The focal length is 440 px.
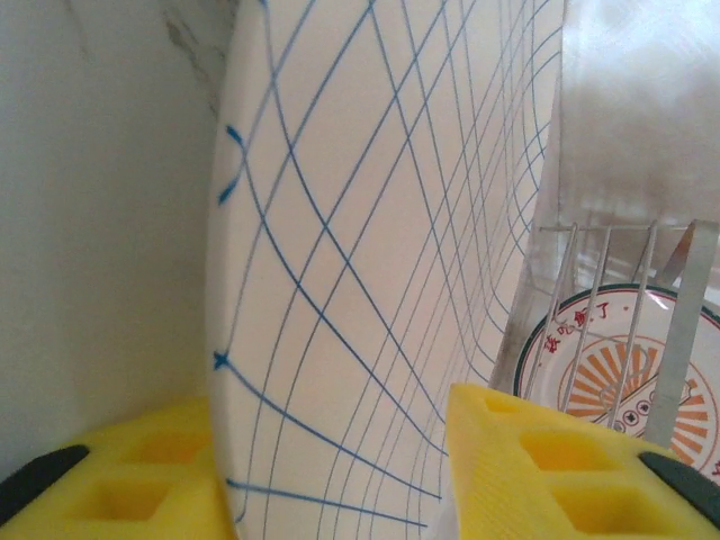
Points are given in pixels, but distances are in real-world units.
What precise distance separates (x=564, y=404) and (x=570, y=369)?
0.089 ft

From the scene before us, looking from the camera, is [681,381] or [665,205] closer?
[681,381]

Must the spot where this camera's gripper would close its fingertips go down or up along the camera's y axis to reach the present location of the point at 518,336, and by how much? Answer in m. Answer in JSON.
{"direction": "down", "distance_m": 0.024}

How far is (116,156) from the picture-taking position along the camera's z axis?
0.060 meters

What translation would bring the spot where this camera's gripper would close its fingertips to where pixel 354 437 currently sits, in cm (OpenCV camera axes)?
(-0.2, 1.6, 2.4)

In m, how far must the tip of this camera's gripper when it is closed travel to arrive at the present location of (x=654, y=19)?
0.282

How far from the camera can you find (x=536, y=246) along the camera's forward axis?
363mm

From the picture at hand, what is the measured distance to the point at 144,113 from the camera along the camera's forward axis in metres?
0.062

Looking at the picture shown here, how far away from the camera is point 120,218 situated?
0.063 meters

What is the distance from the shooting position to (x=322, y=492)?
0.107 meters

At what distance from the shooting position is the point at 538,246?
365 millimetres

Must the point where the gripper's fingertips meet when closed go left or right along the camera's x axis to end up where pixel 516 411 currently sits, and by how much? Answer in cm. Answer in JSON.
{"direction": "right", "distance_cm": 2.7}

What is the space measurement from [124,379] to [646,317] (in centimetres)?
37.4

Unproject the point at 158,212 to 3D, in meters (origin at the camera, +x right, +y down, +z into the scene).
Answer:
(-0.031, -0.009, 0.068)

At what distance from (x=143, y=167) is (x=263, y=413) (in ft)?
0.164

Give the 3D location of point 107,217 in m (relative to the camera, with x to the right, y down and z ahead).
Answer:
(-0.035, -0.007, 0.061)

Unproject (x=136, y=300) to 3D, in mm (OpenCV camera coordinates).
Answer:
(-35, 5, 68)

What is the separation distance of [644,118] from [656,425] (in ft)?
0.674

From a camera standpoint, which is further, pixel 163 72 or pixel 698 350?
pixel 698 350

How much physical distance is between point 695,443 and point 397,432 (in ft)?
0.970

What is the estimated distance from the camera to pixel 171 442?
71mm

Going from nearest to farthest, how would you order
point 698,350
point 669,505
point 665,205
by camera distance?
point 669,505
point 698,350
point 665,205

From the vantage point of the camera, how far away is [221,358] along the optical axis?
0.069m

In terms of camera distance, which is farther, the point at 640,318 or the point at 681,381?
the point at 640,318

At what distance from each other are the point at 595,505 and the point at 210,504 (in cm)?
5.3

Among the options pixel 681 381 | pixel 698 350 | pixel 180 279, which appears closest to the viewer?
pixel 180 279

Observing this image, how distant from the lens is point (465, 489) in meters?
0.084
